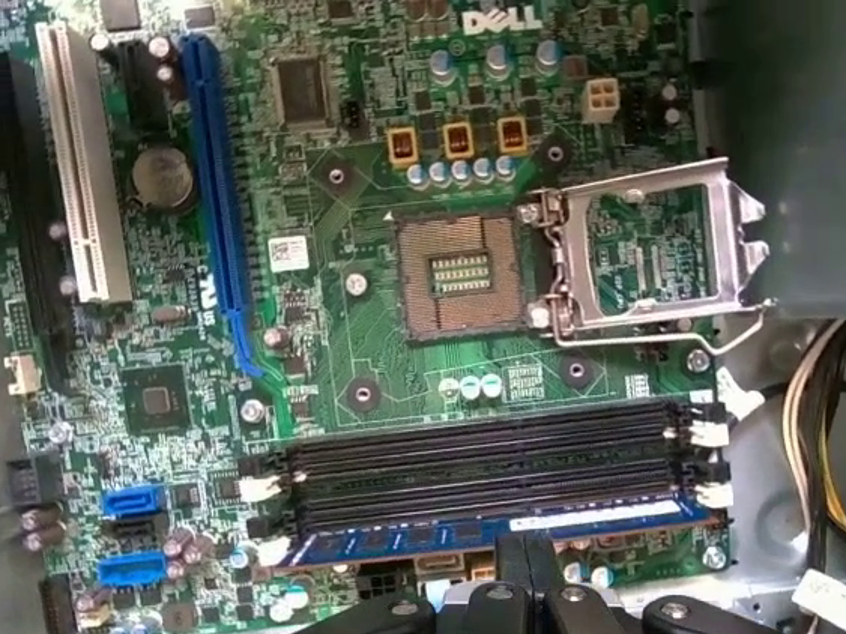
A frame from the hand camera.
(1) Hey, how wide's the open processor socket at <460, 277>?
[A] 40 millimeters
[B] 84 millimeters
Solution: A
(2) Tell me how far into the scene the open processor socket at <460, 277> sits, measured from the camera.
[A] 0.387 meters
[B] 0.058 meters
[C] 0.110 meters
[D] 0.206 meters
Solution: D
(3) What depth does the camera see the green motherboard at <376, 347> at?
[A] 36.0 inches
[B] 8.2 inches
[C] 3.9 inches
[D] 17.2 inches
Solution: B
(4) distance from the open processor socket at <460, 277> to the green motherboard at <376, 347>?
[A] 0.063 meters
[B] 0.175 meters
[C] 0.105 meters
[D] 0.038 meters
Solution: D
